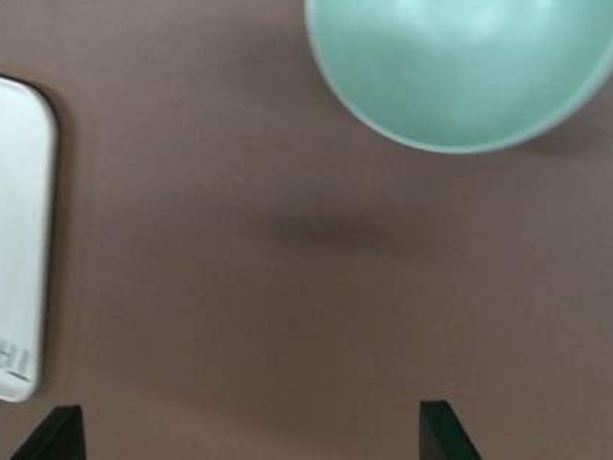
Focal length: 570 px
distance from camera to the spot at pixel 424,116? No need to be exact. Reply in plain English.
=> The z-distance from the camera to the spot at pixel 424,116 is 0.28 meters.
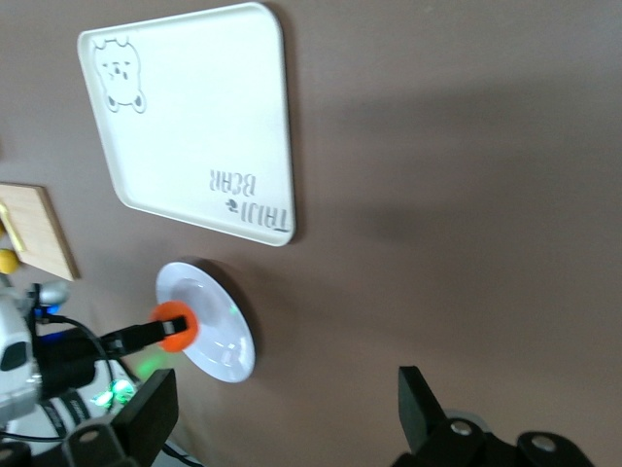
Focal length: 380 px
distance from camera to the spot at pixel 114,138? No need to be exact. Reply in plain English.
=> The z-distance from the camera to the spot at pixel 114,138 is 0.60 meters.
